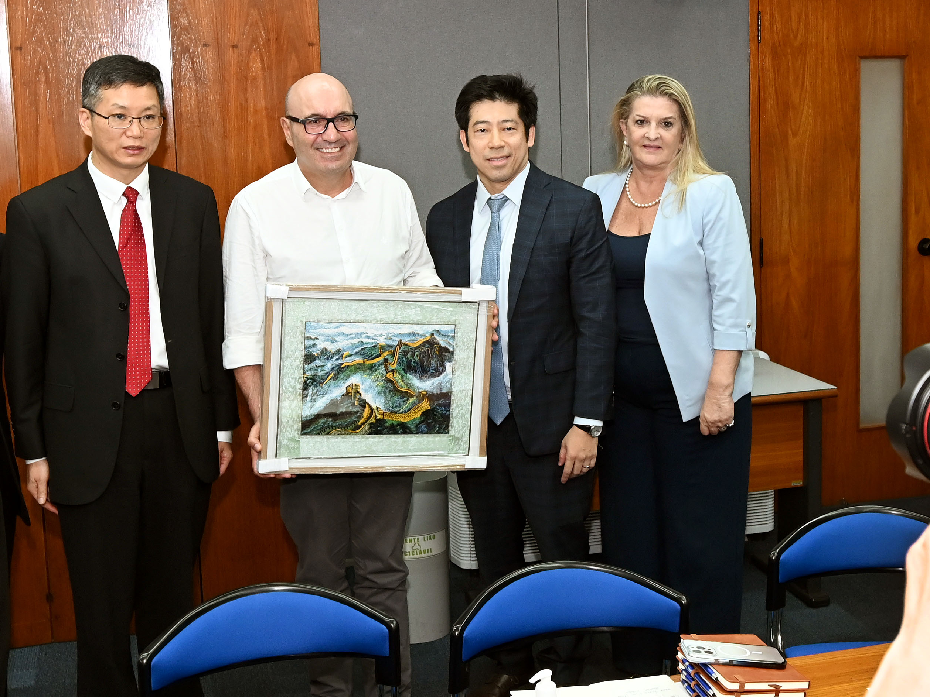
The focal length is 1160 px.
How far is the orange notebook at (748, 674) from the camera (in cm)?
218.4
